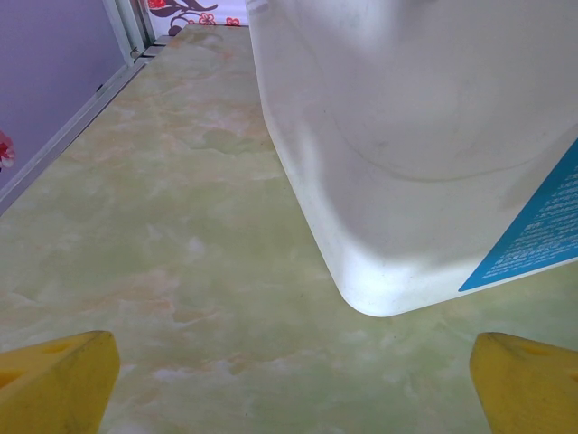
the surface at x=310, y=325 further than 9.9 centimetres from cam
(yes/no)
Yes
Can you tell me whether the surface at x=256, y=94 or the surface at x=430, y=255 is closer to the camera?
The surface at x=430, y=255
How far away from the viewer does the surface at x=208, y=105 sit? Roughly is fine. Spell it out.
Thirty centimetres
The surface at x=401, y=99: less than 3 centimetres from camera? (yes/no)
No
